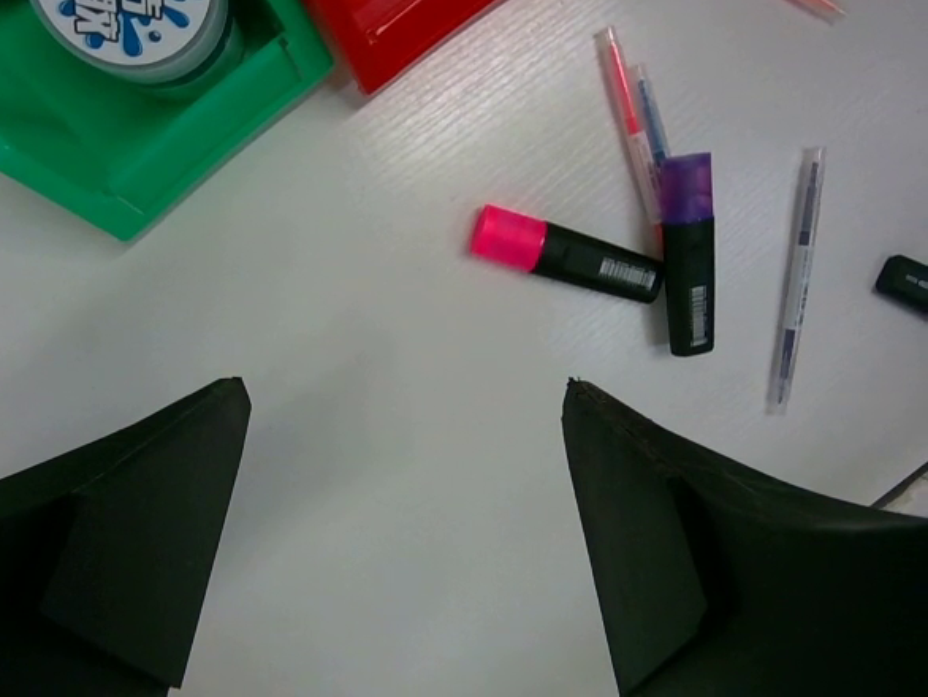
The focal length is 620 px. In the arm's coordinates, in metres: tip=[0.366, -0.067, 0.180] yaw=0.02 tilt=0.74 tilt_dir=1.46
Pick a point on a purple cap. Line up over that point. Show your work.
Purple cap: at (686, 178)
Spot straight below the gripper: (371, 309)
Error right in the picture: about 0.156 m
Error up in the picture: about 0.065 m
Picture right, in the arm's axes = (cos(yaw), sin(yaw)) = (cos(0.02), sin(0.02)) = (1.000, 0.020)
Picture up, in the arm's axes = (-sin(yaw), cos(yaw)) = (-0.020, 1.000)
Move = error right * picture right + error up * picture up = 0.156 * (1.000, 0.020) + 0.065 * (-0.020, 1.000) = (0.155, 0.068) m
Goal = tip + move = (0.366, -0.067) + (0.155, 0.068) = (0.521, 0.001) m
Distance to move = sqrt(0.155^2 + 0.068^2) = 0.169 m
Lined up to begin with (within 0.02 m)? 0.169 >= 0.02, so no
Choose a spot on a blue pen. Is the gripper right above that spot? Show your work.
Blue pen: at (645, 91)
Spot straight below the gripper: (371, 309)
Error right in the picture: about 0.142 m
Error up in the picture: about 0.110 m
Picture right, in the arm's axes = (cos(yaw), sin(yaw)) = (cos(0.02), sin(0.02)) = (1.000, 0.020)
Picture up, in the arm's axes = (-sin(yaw), cos(yaw)) = (-0.020, 1.000)
Move = error right * picture right + error up * picture up = 0.142 * (1.000, 0.020) + 0.110 * (-0.020, 1.000) = (0.140, 0.113) m
Goal = tip + move = (0.366, -0.067) + (0.140, 0.113) = (0.506, 0.046) m
Distance to move = sqrt(0.140^2 + 0.113^2) = 0.180 m
Lined up (within 0.02 m)? 0.180 >= 0.02, so no
